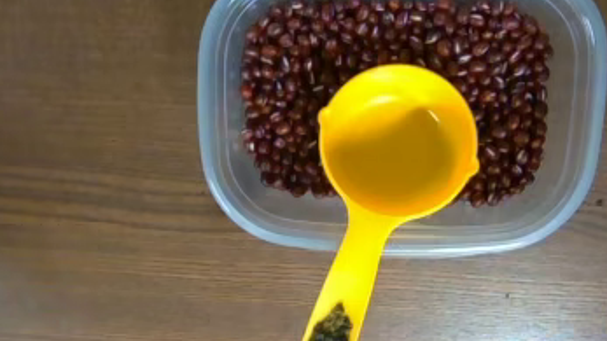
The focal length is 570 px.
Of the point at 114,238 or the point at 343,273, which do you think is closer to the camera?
the point at 343,273

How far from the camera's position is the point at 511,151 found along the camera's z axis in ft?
0.838

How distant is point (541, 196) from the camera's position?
0.788 ft

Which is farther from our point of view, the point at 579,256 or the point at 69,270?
the point at 69,270

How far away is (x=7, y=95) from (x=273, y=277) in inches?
6.91

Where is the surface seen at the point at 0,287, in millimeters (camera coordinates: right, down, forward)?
(-177, 69, 331)

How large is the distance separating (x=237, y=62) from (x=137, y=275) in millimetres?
147

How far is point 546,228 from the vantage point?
9.00 inches

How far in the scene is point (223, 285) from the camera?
0.322m

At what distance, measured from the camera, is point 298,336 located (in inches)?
12.73

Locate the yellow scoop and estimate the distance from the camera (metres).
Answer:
(396, 140), 0.241 metres

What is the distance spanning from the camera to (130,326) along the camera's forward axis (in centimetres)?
33.0

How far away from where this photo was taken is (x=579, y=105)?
226mm

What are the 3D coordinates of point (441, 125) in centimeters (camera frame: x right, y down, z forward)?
(5.9, -1.9, 24.2)

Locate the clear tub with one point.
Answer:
[221,116]

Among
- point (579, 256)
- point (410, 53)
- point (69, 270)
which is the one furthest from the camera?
point (69, 270)

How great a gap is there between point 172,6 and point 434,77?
0.474 feet

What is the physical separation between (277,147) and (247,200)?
37 mm

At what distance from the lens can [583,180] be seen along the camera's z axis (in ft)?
0.736
